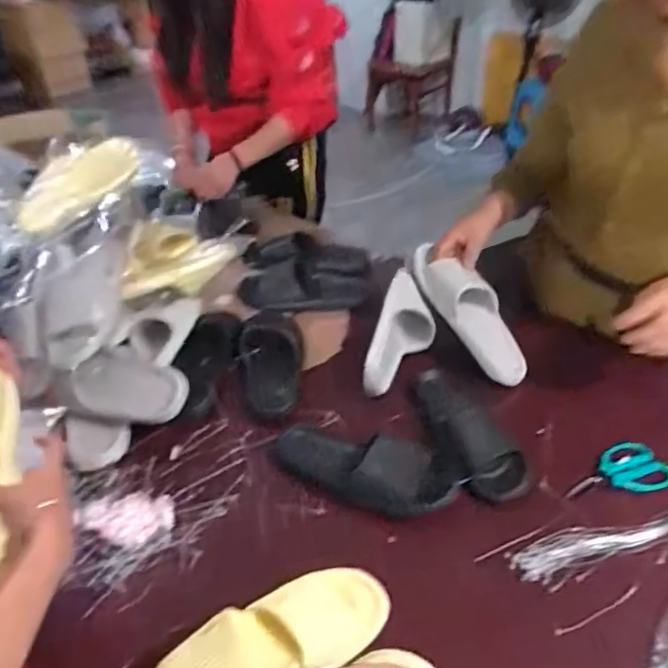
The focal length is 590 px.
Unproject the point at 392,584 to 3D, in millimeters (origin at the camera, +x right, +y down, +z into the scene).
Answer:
(71, 307, 721)

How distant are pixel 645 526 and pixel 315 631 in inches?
17.31

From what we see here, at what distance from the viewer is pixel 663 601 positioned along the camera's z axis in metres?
0.67

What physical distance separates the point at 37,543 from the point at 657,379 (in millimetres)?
1001

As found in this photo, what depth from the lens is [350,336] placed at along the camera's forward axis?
3.536 feet

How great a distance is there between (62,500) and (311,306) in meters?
0.67

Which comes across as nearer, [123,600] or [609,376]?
[123,600]

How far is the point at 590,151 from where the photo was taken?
2.925ft

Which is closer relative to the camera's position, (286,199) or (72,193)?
(72,193)

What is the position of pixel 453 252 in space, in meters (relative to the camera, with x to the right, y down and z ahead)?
(0.212, -0.144, 1.044)

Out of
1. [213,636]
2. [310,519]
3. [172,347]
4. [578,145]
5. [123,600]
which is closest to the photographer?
[213,636]

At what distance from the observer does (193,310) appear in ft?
3.48

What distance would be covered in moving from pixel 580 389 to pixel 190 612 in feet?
2.52

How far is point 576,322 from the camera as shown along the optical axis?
1.10 metres

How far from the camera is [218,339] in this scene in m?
1.03

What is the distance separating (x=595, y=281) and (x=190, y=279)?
73.0 cm

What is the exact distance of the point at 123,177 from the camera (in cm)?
103.3

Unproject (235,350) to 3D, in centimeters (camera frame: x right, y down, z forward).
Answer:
(-17.2, 2.8, 102.3)

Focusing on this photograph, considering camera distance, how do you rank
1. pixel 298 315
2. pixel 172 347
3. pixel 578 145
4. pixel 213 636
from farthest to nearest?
1. pixel 298 315
2. pixel 172 347
3. pixel 578 145
4. pixel 213 636

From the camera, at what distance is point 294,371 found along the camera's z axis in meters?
1.00

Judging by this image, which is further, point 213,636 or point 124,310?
point 124,310

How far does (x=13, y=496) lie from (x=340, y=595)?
0.35 meters

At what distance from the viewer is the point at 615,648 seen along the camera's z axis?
63.6 centimetres
